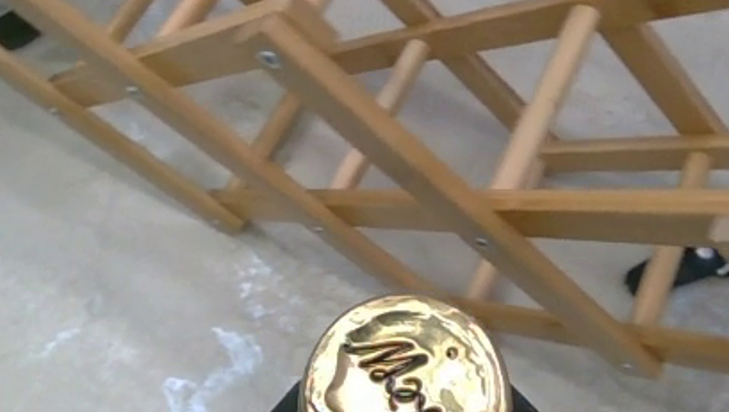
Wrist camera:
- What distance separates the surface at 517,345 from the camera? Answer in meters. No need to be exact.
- Around 0.42 meters
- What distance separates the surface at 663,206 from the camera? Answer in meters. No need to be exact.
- Around 0.22 meters
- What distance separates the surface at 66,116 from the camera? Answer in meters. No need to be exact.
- Around 0.40 meters
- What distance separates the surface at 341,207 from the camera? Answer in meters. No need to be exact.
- Around 0.35 meters
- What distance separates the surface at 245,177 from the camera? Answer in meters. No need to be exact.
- Around 0.35 meters
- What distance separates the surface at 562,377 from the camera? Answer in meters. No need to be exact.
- Around 0.42 meters
